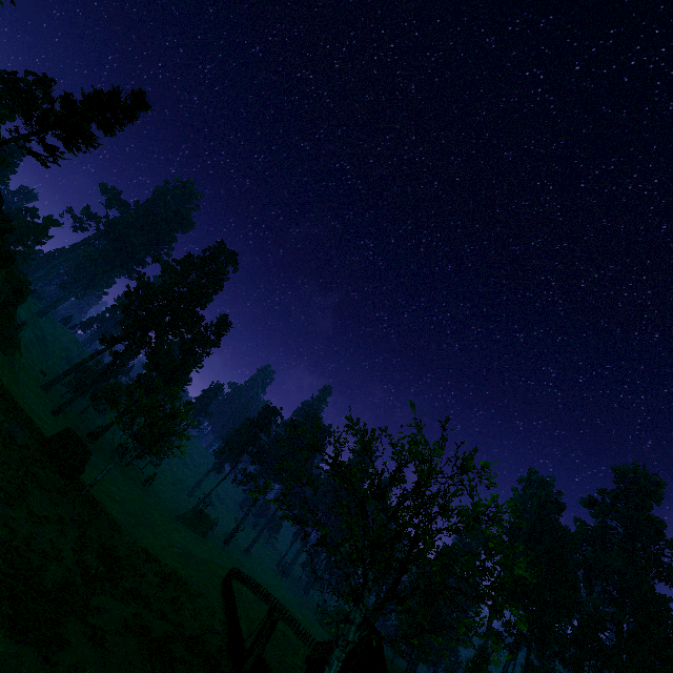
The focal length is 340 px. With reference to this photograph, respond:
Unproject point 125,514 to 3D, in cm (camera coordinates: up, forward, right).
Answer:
(-2014, 3803, -2383)

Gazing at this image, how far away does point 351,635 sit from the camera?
14.9 meters

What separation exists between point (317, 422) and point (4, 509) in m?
16.3

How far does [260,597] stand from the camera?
45406mm

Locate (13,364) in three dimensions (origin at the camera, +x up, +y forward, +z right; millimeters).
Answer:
(-2620, 31641, -30405)

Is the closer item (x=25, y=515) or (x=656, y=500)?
(x=25, y=515)

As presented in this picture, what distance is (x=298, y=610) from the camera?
64.3m

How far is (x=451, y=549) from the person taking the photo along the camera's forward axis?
12203 mm

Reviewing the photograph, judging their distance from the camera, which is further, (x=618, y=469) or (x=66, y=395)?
(x=618, y=469)

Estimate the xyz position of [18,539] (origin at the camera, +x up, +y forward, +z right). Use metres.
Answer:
(-9.67, 15.99, -15.12)

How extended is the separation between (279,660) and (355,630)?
3264 cm

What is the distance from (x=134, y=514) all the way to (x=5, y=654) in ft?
114

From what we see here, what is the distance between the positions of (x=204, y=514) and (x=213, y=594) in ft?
123

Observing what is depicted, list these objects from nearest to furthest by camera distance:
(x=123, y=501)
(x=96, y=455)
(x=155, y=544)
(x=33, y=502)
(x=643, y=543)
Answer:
(x=33, y=502)
(x=155, y=544)
(x=123, y=501)
(x=96, y=455)
(x=643, y=543)

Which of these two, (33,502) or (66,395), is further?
(66,395)

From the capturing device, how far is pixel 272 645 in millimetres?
40000

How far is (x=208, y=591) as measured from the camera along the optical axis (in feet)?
108

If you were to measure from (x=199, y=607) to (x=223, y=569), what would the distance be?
15460 millimetres

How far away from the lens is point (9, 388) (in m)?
29.9

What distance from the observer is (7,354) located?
31016 millimetres

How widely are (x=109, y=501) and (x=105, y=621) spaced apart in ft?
82.6

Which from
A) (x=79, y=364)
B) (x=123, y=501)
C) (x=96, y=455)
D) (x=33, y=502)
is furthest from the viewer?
(x=79, y=364)

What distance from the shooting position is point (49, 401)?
53.1 metres
